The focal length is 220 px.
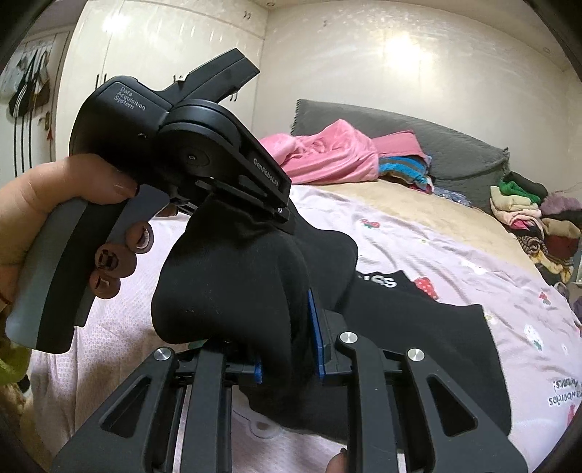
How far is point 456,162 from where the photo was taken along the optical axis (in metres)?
1.416

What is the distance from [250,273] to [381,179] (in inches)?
64.16

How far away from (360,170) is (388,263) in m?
0.965

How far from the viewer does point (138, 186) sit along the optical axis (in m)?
0.088

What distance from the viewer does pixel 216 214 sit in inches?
3.98

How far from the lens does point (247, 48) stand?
2.002 meters

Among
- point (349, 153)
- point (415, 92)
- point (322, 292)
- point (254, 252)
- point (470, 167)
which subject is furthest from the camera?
point (415, 92)

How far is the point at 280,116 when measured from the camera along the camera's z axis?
7.908 ft

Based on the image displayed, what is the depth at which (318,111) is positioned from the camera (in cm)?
198.2

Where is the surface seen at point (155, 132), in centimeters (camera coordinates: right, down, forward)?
(-5.2, -4.1, 6.8)

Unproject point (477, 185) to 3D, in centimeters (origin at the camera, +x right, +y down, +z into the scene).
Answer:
(159.3, -44.9, 133.9)

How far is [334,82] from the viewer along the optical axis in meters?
1.943

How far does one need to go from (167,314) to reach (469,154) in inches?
85.66

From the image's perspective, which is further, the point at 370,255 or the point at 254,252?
the point at 370,255

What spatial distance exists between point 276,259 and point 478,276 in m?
0.508

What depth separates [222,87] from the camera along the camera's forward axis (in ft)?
0.333

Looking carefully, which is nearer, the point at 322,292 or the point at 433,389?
the point at 433,389

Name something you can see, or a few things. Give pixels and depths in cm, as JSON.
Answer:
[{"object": "bedsheet", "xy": [454, 254], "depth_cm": 44.4}]
